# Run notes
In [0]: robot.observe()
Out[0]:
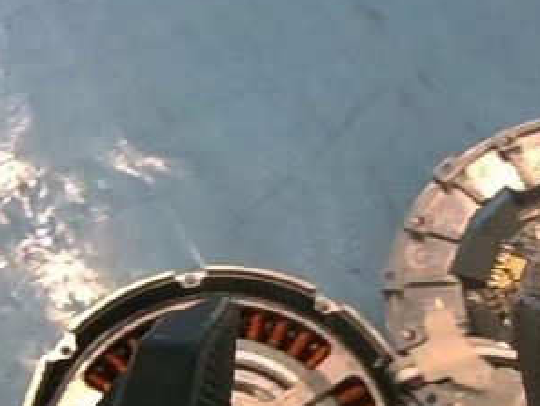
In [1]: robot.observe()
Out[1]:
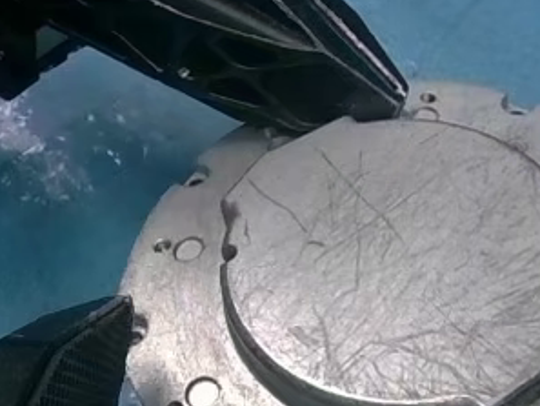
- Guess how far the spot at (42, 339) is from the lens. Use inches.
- The camera is separated from the spot at (42, 339) by 3.2 inches.
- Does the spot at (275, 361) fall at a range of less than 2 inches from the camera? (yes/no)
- No
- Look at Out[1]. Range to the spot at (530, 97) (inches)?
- The z-distance from the camera to the spot at (530, 97) is 7.4 inches.
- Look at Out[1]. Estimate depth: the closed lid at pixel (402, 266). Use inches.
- Looking through the camera, the closed lid at pixel (402, 266) is about 4.3 inches away.
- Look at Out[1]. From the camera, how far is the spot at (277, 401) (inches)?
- The depth of the spot at (277, 401) is 4.1 inches.
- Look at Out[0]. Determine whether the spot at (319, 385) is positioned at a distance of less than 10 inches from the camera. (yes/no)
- Yes
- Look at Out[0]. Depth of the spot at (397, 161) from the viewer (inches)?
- The distance from the camera to the spot at (397, 161) is 10.1 inches.
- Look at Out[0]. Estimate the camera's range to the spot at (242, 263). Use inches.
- The z-distance from the camera to the spot at (242, 263) is 9.1 inches.
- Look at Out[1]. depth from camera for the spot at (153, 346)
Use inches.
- The distance between the lens and the spot at (153, 346) is 4.5 inches.
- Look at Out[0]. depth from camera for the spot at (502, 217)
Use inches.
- From where the picture was taken, the spot at (502, 217) is about 7.6 inches away.
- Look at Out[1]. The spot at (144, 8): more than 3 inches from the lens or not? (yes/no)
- Yes
